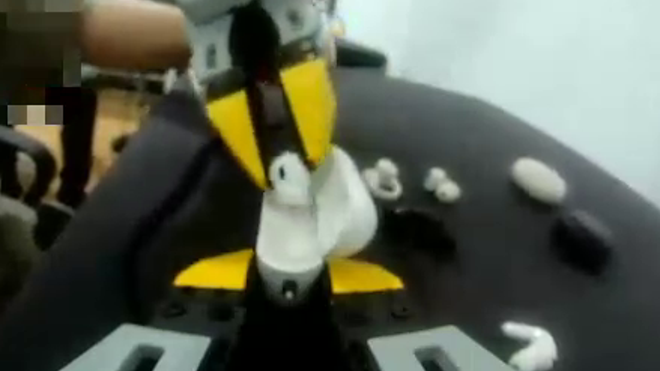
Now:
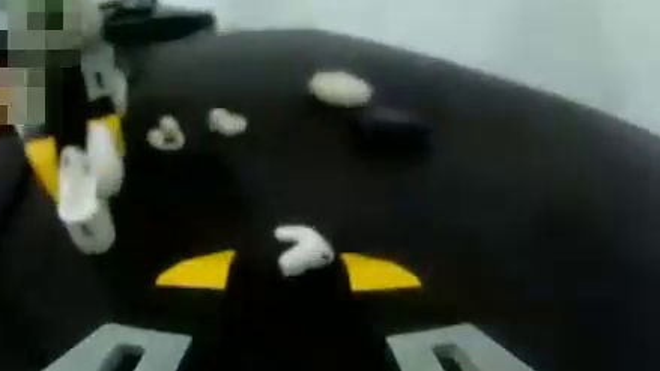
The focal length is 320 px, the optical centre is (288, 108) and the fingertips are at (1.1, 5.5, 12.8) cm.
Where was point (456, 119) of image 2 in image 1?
[638, 244]
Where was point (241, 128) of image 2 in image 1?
[456, 196]
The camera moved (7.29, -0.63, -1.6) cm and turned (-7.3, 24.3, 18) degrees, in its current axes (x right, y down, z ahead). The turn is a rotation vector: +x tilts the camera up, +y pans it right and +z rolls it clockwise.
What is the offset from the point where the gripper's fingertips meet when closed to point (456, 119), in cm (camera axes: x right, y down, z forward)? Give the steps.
In image 1: (638, 244)
Lens distortion: too large to triangulate
Depth ≈ 28.3 cm
Right of the camera ≈ 16.5 cm
Down from the camera ≈ 1.0 cm
From the fingertips = (right, down, depth) - fingertips = (16.5, 1.0, 28.3) - (1.1, 5.5, 12.8) = (15.4, -4.5, 15.5) cm
Is that point where the fingertips would close? no
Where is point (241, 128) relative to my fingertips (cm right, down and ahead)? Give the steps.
In image 1: (456, 196)
Lens distortion: too large to triangulate
Depth ≈ 25.2 cm
Right of the camera = (x - centre x) * depth / focal length = (241 - 288) * 25.2 / 320 = -3.7 cm
Down from the camera = (y - centre y) * depth / focal length = (128 - 108) * 25.2 / 320 = 1.6 cm
From the fingertips = (right, down, depth) - fingertips = (-3.7, 1.6, 25.2) - (1.1, 5.5, 12.8) = (-4.8, -3.9, 12.4) cm
Is that point where the fingertips would close? no
